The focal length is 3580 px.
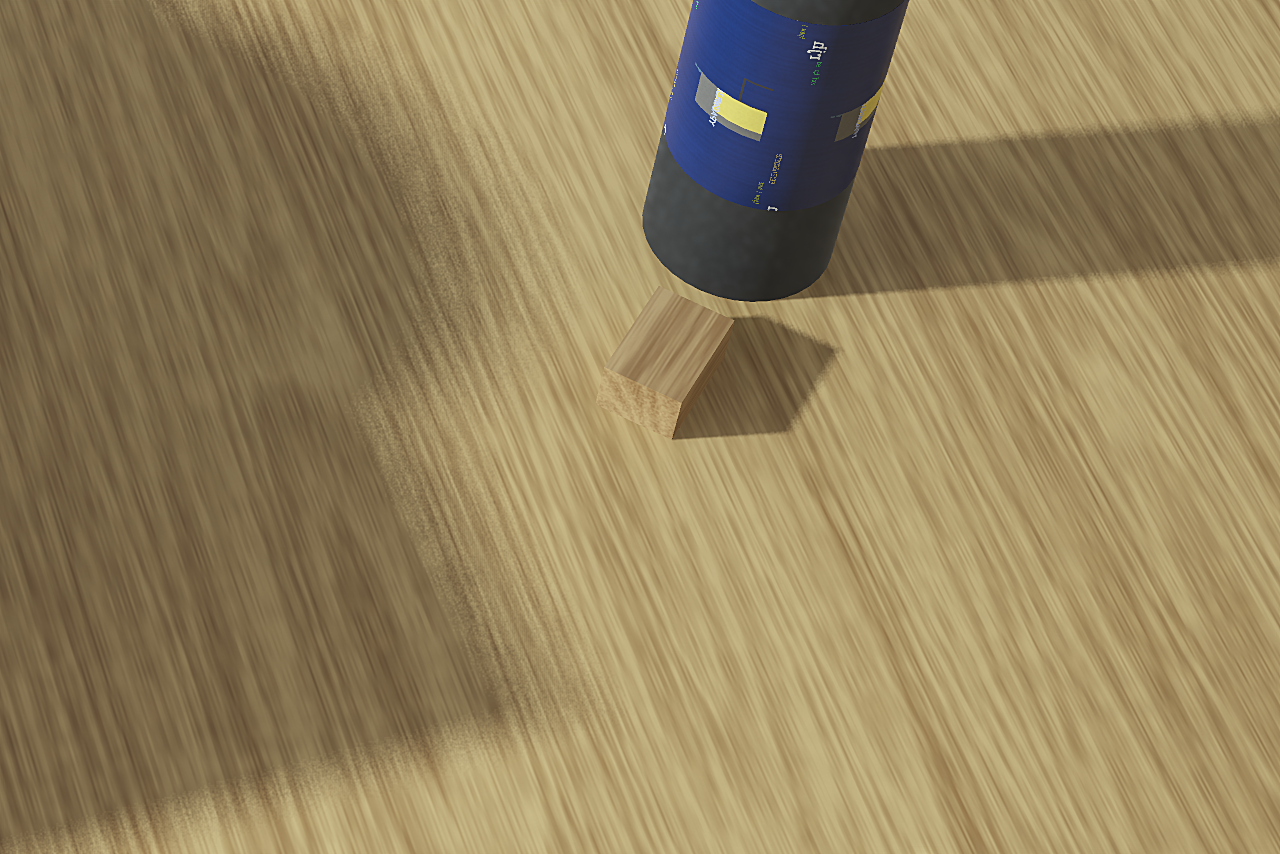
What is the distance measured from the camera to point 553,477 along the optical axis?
3.372ft

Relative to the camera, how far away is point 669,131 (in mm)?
1064

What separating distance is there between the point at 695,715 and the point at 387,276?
17.6 centimetres

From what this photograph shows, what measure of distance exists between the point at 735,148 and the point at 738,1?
0.171 feet

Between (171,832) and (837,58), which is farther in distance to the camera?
(837,58)

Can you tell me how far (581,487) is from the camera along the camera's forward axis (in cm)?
102.7

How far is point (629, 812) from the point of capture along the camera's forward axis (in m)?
0.956

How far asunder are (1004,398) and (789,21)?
0.147 m

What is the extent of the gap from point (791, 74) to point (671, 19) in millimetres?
155

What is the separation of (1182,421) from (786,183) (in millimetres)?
144

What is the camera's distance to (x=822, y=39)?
1004mm

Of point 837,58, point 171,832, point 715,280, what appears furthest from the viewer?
point 715,280

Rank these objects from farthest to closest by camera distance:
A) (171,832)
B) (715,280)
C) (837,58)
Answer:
(715,280), (837,58), (171,832)

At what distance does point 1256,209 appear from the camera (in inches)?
45.29

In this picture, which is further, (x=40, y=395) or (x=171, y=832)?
(x=40, y=395)

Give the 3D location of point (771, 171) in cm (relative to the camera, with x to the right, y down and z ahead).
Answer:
(3.8, -7.4, 104.3)

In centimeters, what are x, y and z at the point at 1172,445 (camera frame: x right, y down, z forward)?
(16.0, 0.6, 107.7)

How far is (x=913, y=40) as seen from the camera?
1.176m

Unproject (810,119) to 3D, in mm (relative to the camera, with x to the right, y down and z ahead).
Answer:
(49, -88, 1028)

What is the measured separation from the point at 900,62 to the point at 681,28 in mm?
73

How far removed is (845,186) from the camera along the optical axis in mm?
1066

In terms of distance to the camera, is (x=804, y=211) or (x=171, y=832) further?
(x=804, y=211)

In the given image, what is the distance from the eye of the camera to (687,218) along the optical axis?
3.510ft
